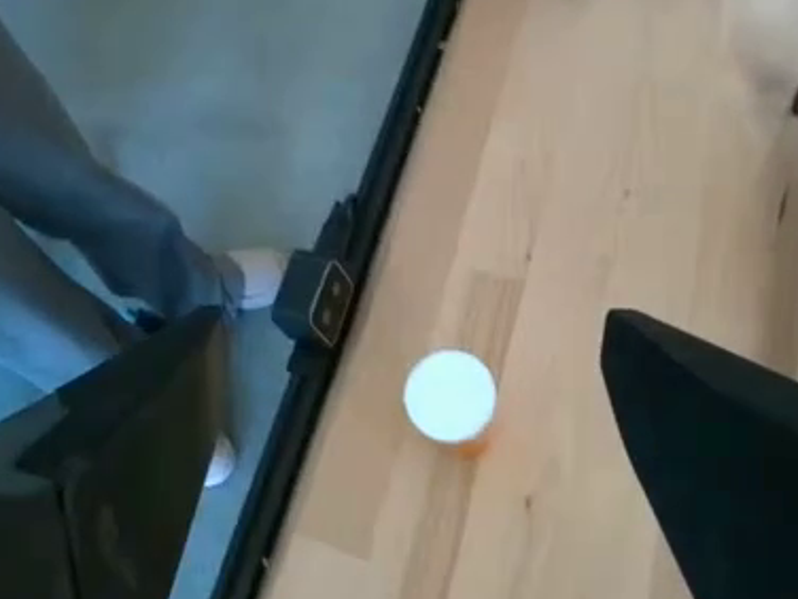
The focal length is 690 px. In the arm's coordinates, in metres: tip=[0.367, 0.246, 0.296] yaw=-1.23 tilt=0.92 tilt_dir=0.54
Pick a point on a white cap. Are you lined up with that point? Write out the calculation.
White cap: at (448, 387)
Spot straight below the gripper: (524, 548)
Gap right in the image ~ -0.025 m
Gap up in the image ~ 0.067 m
Image right, in the arm's axes = (cos(yaw), sin(yaw)) = (cos(-1.23), sin(-1.23)) = (0.334, -0.942)
Image up, in the arm's axes = (-sin(yaw), cos(yaw)) = (0.942, 0.334)
Move = gap right * image right + gap up * image up = -0.025 * (0.334, -0.942) + 0.067 * (0.942, 0.334) = (0.055, 0.046) m
Target = tip + move = (0.367, 0.246) + (0.055, 0.046) = (0.422, 0.292) m
Length of the move = sqrt(0.055**2 + 0.046**2) = 0.072 m
Lined up (within 0.02 m)? 0.072 >= 0.02, so no
